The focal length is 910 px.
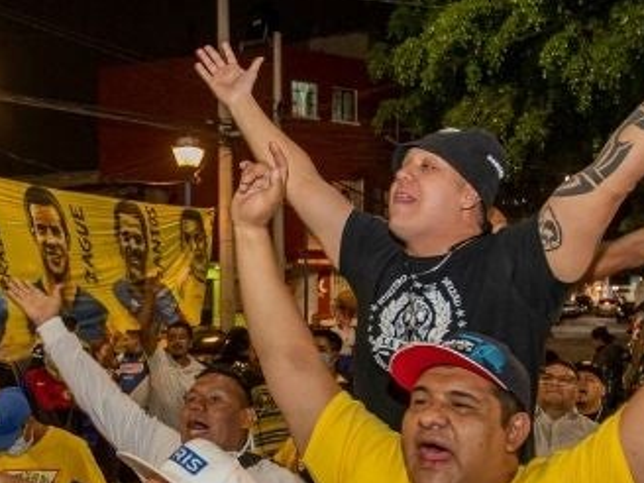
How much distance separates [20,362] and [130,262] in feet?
16.2

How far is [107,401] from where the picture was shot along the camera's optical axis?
3241 mm

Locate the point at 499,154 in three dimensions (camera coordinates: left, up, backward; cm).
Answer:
(-54, 26, -314)

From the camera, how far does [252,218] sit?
2.90 m

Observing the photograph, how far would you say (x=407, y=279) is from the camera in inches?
115

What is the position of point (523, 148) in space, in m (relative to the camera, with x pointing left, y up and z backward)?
(-3.25, 1.50, -16.71)

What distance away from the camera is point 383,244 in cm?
314

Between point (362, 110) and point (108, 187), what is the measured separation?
44.1ft

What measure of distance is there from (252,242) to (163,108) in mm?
36320

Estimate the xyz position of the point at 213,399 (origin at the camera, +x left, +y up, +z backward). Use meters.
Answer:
(0.51, -0.72, -4.07)

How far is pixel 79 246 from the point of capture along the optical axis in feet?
47.3

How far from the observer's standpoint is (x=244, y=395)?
4.20 meters

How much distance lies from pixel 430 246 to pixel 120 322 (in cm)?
1291

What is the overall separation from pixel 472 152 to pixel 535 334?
0.62 m

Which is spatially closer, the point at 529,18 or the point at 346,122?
the point at 529,18

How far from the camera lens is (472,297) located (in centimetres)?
274

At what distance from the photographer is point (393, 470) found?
2479 millimetres

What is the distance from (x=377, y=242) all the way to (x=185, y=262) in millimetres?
15212

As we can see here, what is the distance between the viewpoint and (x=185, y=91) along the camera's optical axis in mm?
37813
